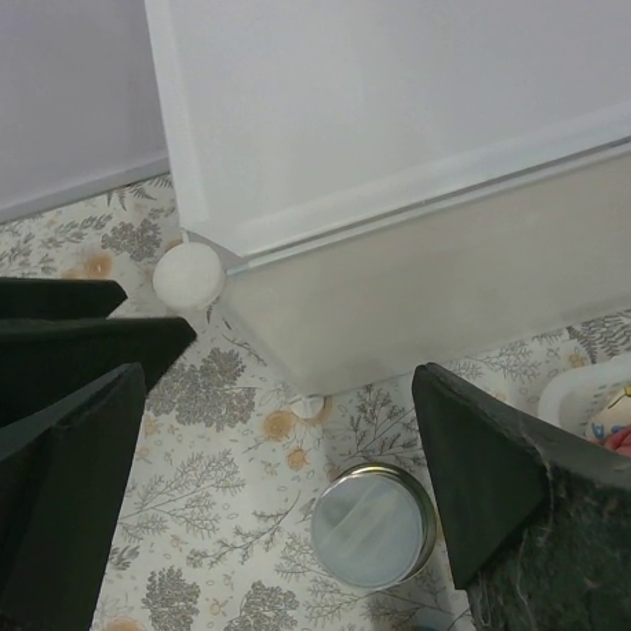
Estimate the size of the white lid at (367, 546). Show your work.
True size ≈ 6.6 cm
Edges: (367, 474), (367, 588)
Size in the image = 588 − 474 = 114 px
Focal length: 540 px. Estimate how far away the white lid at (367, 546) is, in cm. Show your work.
Distance = focal length × true size ÷ size in the image = 540 × 6.6 ÷ 114 = 31.3 cm
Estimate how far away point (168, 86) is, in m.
0.320
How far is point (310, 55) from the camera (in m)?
0.303
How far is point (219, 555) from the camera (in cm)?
51.6
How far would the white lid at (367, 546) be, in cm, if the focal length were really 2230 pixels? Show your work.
Distance = focal length × true size ÷ size in the image = 2230 × 6.6 ÷ 114 = 129.1 cm
